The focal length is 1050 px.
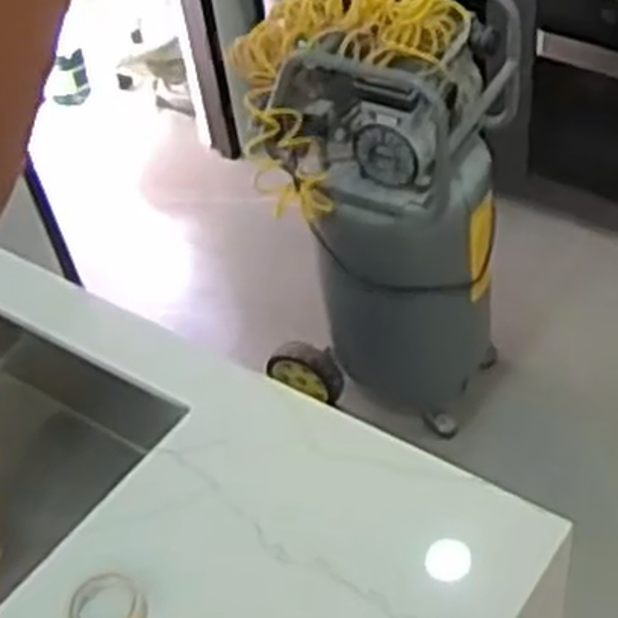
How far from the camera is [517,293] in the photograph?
2844mm

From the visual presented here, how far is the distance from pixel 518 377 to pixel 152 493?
1501 mm

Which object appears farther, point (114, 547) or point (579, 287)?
point (579, 287)

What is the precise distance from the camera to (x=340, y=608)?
1322 mm

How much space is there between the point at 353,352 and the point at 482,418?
43.4 centimetres

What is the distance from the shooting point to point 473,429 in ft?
8.68

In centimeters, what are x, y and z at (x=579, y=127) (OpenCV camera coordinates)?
(71.5, -48.0, 274.0)

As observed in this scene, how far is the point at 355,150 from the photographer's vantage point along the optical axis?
2.05 metres

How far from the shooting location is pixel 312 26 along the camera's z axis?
1.95 metres

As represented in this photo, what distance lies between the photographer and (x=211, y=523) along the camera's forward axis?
4.638ft

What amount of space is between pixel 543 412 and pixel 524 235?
52.3 centimetres

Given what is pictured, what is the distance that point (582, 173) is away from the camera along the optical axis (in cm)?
280.1

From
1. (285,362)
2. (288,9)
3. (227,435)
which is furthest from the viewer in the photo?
(285,362)

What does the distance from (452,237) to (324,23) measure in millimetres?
527

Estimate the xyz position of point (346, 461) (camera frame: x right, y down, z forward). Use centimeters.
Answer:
(5.2, 21.3, 146.0)

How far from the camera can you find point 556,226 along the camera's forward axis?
2.88 metres

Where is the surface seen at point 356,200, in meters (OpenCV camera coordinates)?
(0.099, -0.222, 2.167)

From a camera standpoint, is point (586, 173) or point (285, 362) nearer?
point (285, 362)

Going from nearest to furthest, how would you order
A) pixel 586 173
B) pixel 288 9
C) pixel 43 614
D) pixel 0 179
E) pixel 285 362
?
pixel 0 179 → pixel 43 614 → pixel 288 9 → pixel 285 362 → pixel 586 173

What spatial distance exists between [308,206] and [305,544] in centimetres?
97.5

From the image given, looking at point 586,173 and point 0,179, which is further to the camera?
point 586,173

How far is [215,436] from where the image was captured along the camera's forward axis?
1.51 metres

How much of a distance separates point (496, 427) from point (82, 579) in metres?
1.52
